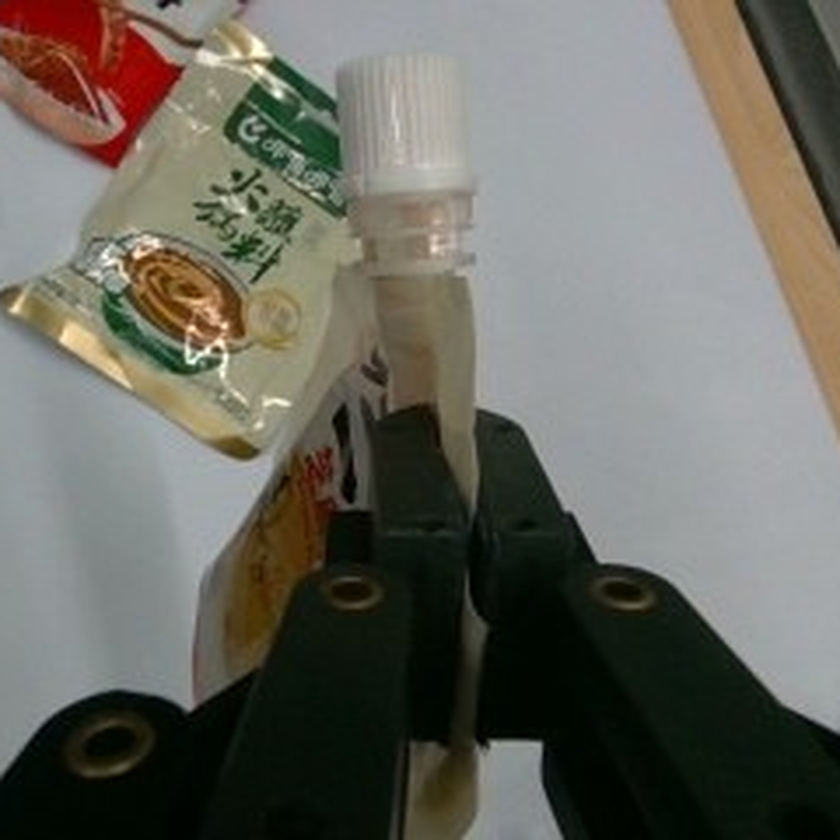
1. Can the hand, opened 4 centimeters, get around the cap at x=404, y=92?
yes
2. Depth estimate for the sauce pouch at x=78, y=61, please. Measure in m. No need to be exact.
I'd estimate 0.34 meters.
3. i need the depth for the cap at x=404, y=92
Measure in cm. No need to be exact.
Roughly 10 centimeters from the viewpoint.
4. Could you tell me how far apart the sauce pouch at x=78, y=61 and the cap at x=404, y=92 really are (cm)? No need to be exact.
About 30 centimeters apart.
